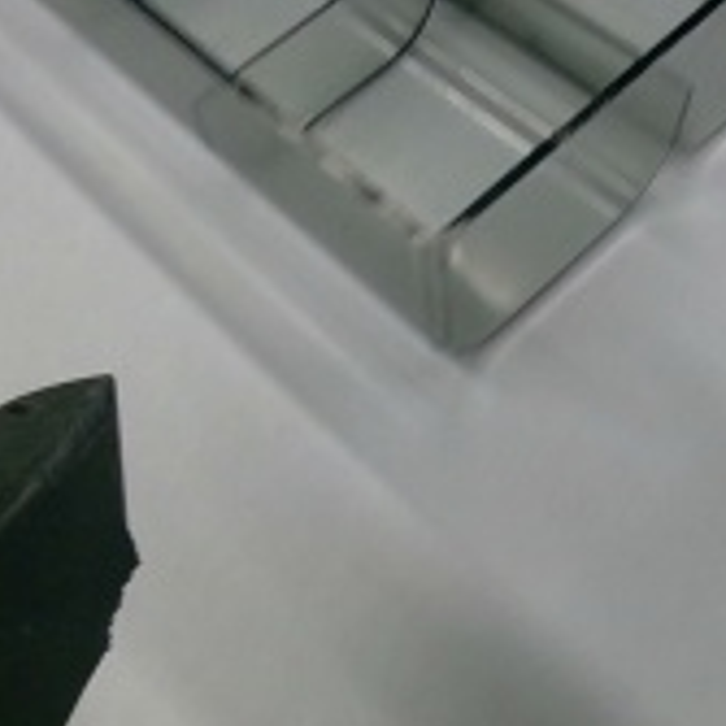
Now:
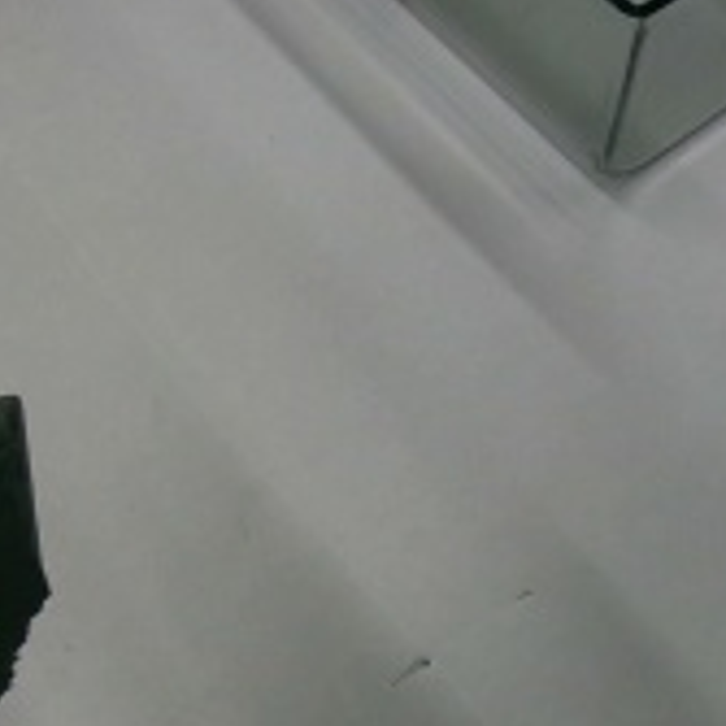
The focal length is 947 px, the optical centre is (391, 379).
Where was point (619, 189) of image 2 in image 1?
[471, 360]
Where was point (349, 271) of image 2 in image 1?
[215, 473]
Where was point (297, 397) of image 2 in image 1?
[172, 611]
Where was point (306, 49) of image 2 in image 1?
[162, 243]
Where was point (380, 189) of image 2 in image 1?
[241, 382]
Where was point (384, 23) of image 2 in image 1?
[236, 208]
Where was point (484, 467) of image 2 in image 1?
[357, 665]
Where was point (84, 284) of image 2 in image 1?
out of view
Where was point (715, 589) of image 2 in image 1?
out of view
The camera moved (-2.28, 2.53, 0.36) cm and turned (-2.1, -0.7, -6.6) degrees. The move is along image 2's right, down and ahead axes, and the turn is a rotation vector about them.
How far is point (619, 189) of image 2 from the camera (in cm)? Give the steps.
Match in image 1: (471, 360)
Lens distortion: small
Without the rotation = (471, 360) rotated by (2.1, 0.7, 6.6) degrees = (486, 335)
Disparity in y = 335 − 189 = 146 px
Pixels from centre = 335 − 379 = -44 px
Depth = (focal length × move down − pixels from centre × move ahead) / disparity = (947 × 2.53 − (-44) × 0.36) / 146 = (2395.91 − (-15.84)) / 146 = 2411.75 / 146 = 16.5 cm
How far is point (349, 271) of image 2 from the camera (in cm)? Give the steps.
Match in image 1: (215, 473)
Lens distortion: small
Without the rotation = (215, 473) rotated by (2.1, 0.7, 6.6) degrees = (220, 418)
Disparity in y = 418 − 271 = 147 px
Pixels from centre = 418 − 379 = 39 px
Depth = (focal length × move down − pixels from centre × move ahead) / disparity = (947 × 2.53 − 39 × 0.36) / 147 = (2395.91 − 14.04) / 147 = 2381.87 / 147 = 16.2 cm
